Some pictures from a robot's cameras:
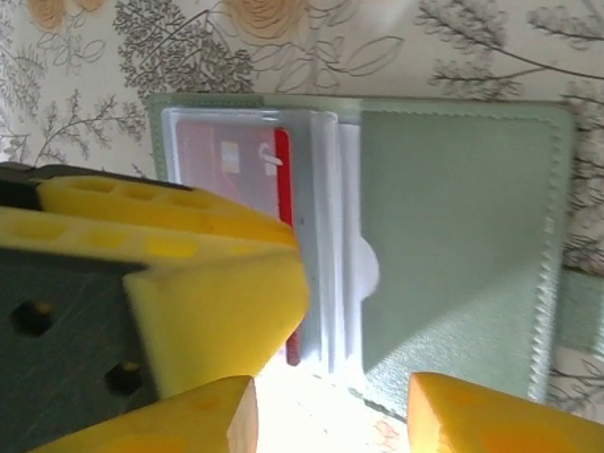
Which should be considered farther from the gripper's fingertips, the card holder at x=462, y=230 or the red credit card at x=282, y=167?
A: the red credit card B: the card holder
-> A
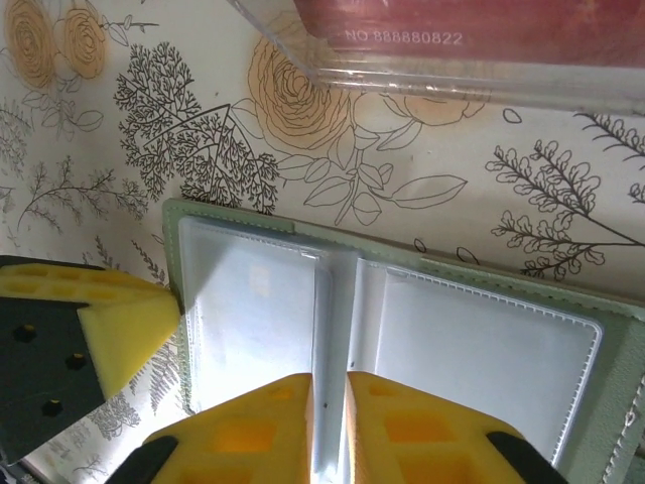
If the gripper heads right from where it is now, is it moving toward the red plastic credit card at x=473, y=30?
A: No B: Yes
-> B
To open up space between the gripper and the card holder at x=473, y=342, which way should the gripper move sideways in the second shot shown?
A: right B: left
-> B
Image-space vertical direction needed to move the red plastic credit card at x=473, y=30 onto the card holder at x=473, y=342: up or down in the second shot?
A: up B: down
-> B
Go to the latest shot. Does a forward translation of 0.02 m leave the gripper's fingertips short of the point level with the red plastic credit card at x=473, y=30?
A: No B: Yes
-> B
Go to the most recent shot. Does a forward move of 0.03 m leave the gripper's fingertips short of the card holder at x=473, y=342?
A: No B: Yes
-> A
